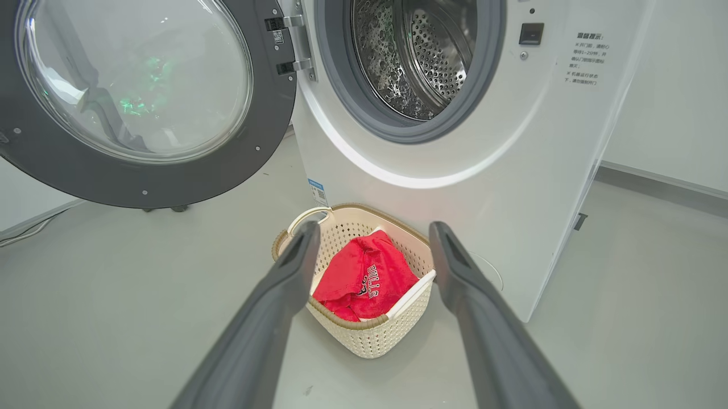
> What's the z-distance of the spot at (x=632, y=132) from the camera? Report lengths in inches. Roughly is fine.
28in
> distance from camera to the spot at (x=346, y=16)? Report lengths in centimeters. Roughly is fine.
45cm
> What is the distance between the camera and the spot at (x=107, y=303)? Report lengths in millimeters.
637mm
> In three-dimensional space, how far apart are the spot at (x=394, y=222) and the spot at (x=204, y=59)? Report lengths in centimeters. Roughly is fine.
41cm
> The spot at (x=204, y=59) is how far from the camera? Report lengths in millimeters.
404mm
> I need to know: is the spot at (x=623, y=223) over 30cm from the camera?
Yes
